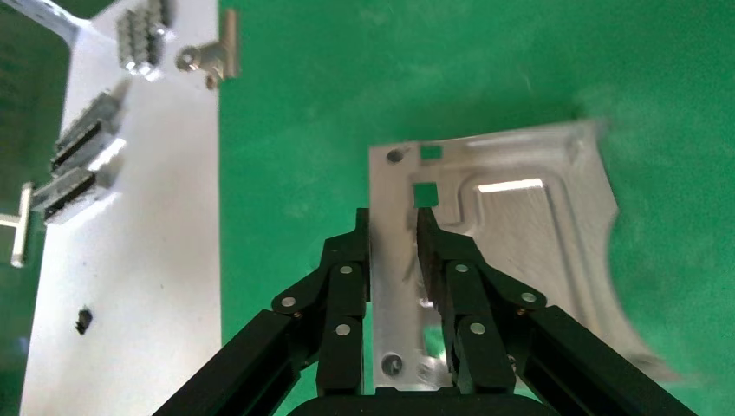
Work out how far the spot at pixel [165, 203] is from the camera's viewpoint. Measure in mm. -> 507
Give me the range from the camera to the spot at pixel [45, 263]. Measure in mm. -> 589
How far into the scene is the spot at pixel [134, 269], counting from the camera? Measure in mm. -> 499
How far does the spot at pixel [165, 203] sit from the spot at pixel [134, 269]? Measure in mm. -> 97
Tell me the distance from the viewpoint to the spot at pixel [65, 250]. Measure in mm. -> 575
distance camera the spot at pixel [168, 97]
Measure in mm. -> 565
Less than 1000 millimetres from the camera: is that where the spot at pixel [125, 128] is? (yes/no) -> Yes.
